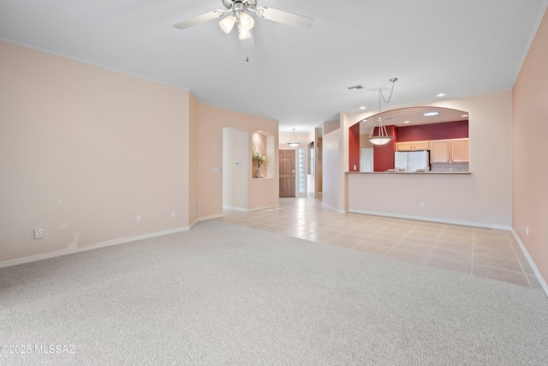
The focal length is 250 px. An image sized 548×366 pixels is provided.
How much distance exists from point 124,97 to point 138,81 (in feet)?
1.24

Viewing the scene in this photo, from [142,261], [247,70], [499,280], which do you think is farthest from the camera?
[247,70]

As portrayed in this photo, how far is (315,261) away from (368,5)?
2776 mm

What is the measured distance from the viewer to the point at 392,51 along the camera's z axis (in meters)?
3.26

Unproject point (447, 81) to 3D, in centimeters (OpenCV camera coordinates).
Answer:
(300, -175, 429)

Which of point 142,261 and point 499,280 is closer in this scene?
point 499,280

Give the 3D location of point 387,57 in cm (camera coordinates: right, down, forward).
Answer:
(155, -172, 340)

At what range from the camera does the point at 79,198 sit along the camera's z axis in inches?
137

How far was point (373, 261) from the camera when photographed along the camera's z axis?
3.09 meters

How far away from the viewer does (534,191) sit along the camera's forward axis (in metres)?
2.80

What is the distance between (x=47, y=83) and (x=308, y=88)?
3.95 metres

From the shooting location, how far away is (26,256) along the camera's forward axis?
3.09m

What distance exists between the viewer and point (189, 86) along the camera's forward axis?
4.58 m

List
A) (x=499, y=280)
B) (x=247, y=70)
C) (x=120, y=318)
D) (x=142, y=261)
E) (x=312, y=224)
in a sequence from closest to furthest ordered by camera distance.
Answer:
(x=120, y=318) < (x=499, y=280) < (x=142, y=261) < (x=247, y=70) < (x=312, y=224)

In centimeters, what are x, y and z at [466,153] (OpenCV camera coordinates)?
(608, -95, 786)

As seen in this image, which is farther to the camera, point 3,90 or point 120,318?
point 3,90

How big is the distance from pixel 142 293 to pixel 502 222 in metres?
6.11

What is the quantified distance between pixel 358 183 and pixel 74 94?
19.9ft

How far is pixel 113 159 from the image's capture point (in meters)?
3.80

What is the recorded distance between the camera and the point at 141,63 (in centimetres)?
359

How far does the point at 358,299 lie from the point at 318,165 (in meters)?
9.17

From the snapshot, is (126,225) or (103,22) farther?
(126,225)

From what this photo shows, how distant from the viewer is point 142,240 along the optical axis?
13.3 ft
